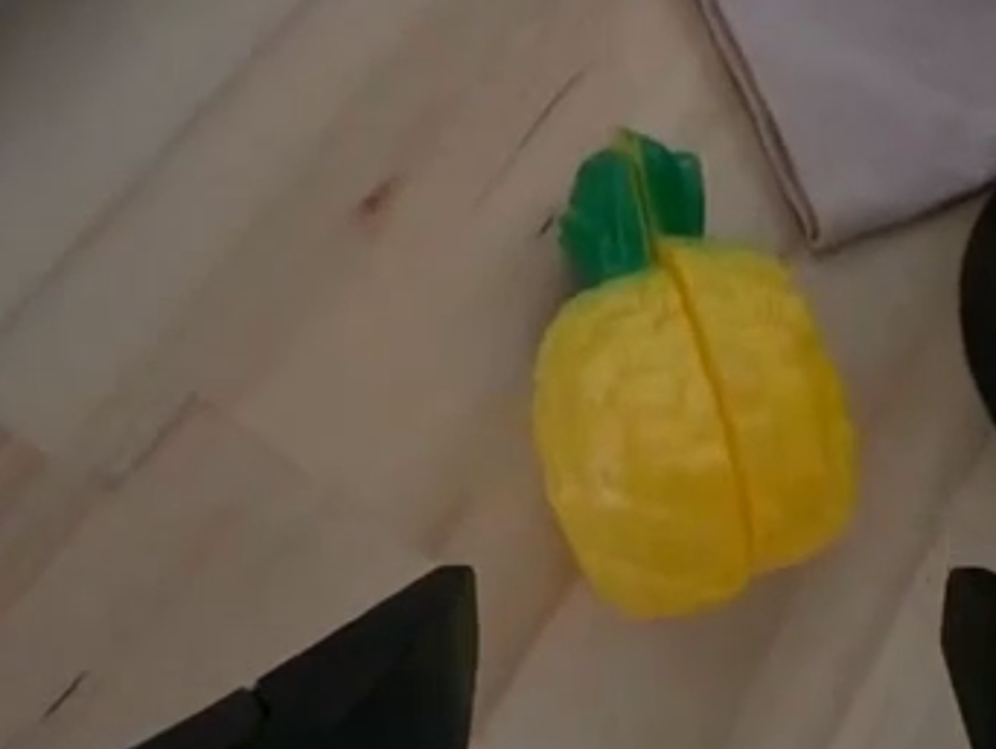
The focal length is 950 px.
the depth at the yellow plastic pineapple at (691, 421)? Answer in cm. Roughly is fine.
Somewhere near 13 cm.
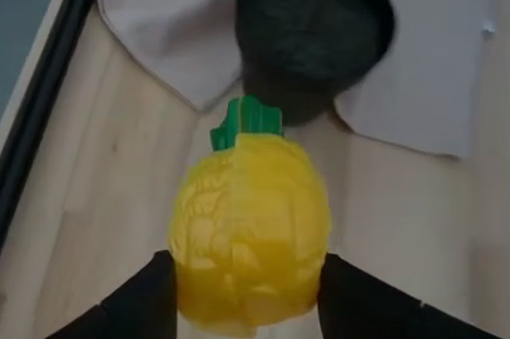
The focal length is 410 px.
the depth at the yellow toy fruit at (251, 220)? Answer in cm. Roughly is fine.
Somewhere near 9 cm.
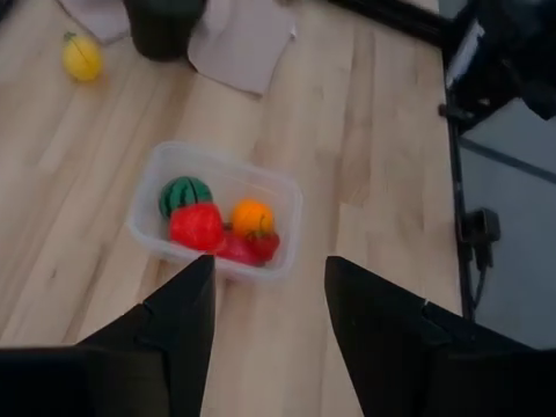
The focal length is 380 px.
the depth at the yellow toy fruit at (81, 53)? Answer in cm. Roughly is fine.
Somewhere near 48 cm.
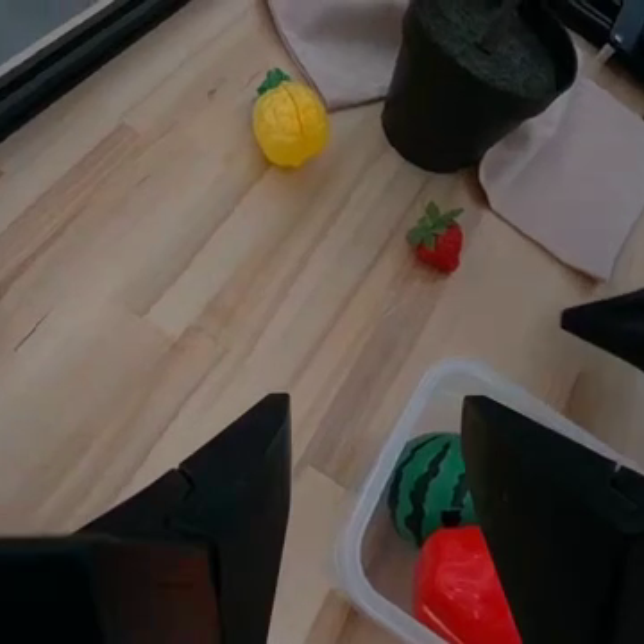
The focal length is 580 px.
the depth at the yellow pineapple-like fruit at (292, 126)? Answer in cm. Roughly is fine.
Somewhere near 36 cm.
